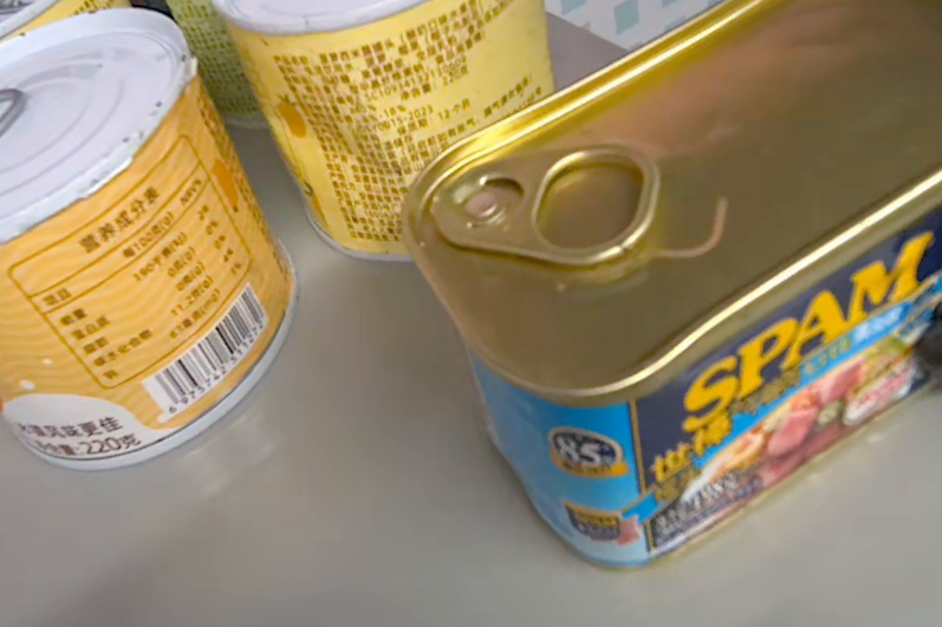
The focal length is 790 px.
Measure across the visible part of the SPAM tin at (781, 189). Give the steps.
Physical size ≈ 6.8 cm
Endpoints: (690, 22), (898, 401)
Size in pixels = √((898 − 690)² + (401 − 22)²) = 432 px
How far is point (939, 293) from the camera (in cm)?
12.0
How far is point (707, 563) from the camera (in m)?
0.127
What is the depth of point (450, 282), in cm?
11.3
